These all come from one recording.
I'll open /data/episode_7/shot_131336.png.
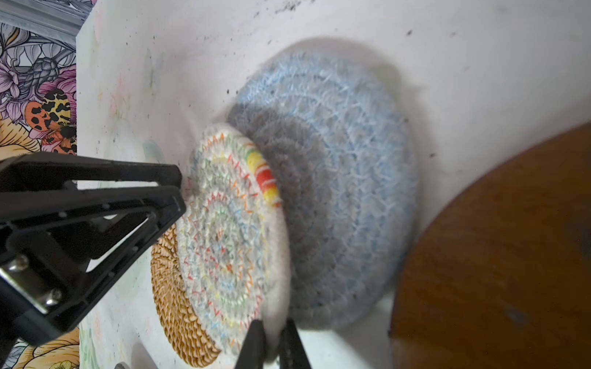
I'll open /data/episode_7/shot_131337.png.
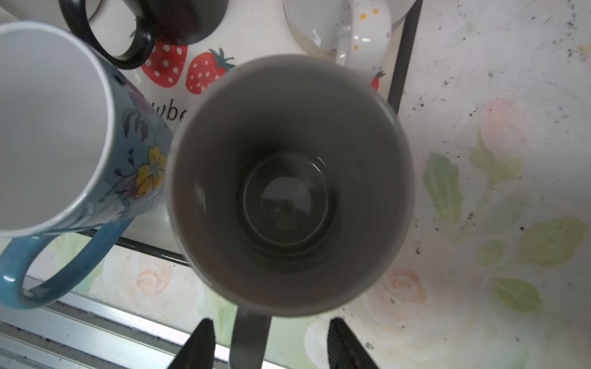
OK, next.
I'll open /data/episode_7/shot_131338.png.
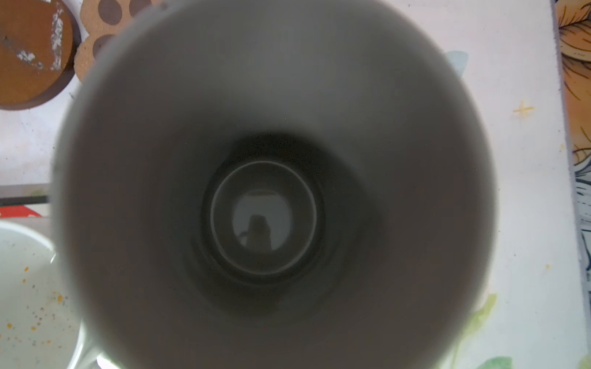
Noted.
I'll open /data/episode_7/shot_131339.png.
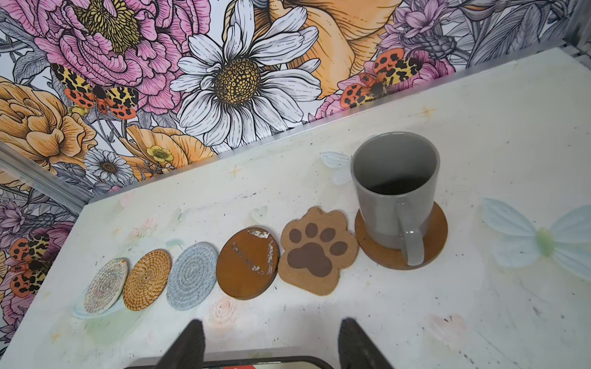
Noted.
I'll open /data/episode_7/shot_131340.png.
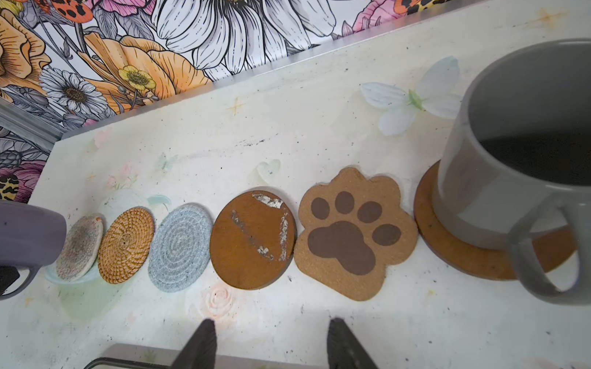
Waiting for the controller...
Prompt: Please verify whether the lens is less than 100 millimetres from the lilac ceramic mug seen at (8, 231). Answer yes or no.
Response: No.

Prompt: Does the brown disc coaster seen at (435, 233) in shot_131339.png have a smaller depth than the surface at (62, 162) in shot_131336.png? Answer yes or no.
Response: No.

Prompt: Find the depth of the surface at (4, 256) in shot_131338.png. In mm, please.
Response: 129 millimetres.

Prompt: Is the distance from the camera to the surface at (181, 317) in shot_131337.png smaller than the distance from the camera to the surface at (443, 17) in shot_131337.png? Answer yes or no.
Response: Yes.

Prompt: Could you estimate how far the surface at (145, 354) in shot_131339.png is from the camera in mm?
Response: 355 millimetres.

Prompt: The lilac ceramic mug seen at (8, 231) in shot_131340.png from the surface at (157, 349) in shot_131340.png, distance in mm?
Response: 226 millimetres.

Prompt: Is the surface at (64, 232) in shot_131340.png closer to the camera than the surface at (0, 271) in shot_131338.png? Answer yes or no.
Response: No.

